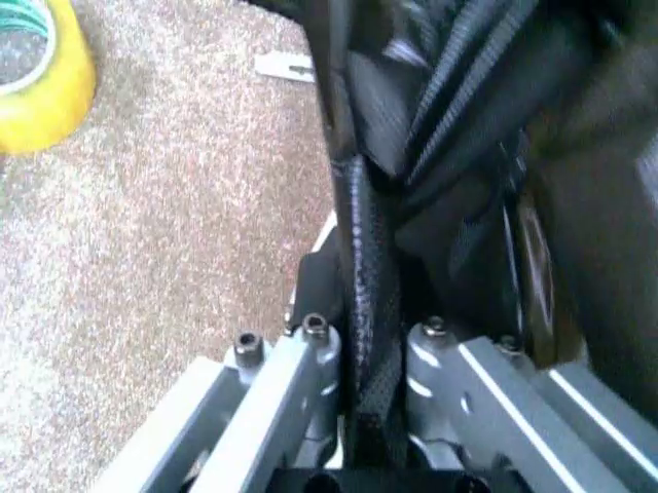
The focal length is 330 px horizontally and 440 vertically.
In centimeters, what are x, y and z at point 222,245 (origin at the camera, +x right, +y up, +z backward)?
(-10.2, 0.2, -32.8)

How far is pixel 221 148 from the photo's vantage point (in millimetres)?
351

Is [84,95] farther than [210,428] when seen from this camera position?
Yes

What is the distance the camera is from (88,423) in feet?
0.877

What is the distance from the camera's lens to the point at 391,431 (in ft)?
0.300

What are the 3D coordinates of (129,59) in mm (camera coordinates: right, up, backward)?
(-205, 148, -342)

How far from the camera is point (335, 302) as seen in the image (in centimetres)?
10.1

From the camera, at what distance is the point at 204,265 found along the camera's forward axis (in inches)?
12.56

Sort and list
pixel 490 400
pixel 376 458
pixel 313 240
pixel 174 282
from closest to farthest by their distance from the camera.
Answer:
1. pixel 490 400
2. pixel 376 458
3. pixel 174 282
4. pixel 313 240

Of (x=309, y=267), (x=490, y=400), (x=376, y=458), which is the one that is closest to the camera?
(x=490, y=400)

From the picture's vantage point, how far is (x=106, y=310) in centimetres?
28.9

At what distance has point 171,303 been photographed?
0.304 m

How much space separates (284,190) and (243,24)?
0.163 meters

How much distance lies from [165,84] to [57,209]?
13.6 centimetres

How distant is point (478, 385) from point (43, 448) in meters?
0.325

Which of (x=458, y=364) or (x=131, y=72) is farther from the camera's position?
(x=131, y=72)

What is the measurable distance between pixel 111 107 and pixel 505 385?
38.3 cm

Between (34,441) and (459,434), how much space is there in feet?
1.049

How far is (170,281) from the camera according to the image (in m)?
0.308

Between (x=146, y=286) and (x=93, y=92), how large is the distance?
0.509 feet

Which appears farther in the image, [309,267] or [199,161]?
[199,161]

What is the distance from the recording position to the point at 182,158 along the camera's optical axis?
33.7 cm

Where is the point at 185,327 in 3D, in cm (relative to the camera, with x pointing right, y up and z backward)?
(-12.9, -5.4, -30.3)
